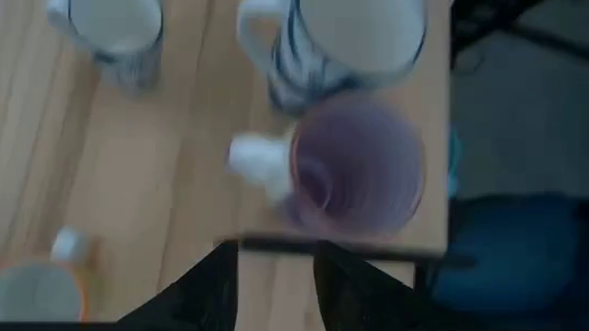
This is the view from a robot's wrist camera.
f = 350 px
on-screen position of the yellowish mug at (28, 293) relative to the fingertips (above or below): Below
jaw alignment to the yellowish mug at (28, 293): Left by 0.20 m, down by 0.12 m
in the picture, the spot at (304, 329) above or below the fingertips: Below
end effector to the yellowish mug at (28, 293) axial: 0.15 m
